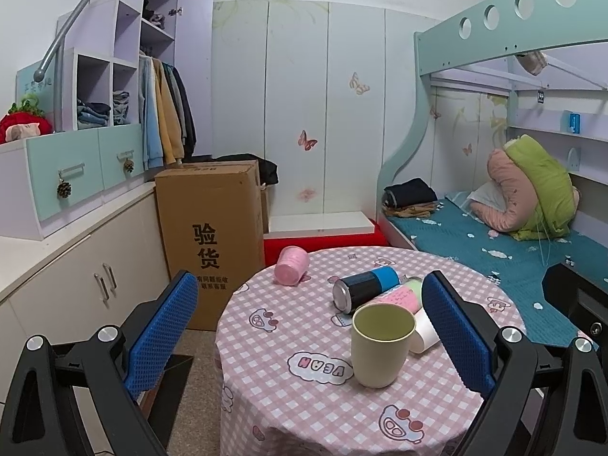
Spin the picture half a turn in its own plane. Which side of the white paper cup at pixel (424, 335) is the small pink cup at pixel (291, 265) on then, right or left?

right

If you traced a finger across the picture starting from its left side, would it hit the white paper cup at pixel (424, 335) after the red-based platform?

yes

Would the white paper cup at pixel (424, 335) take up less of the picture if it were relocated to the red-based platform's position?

yes

